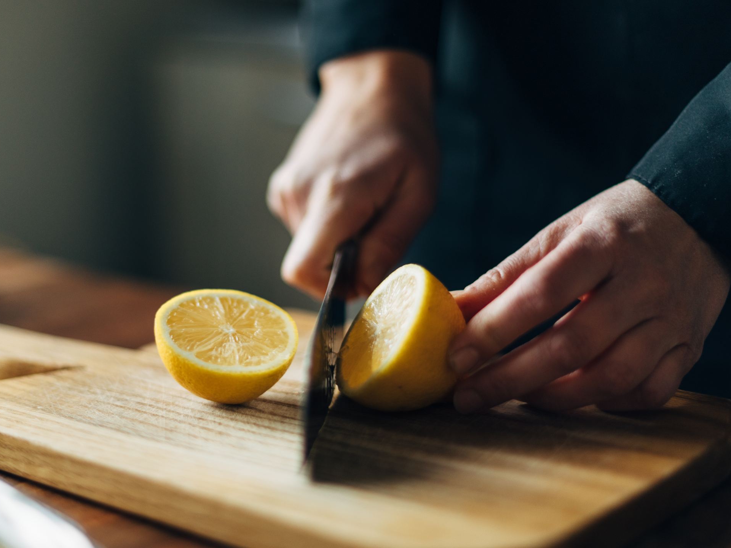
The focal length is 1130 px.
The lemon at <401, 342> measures 6.3 cm across.
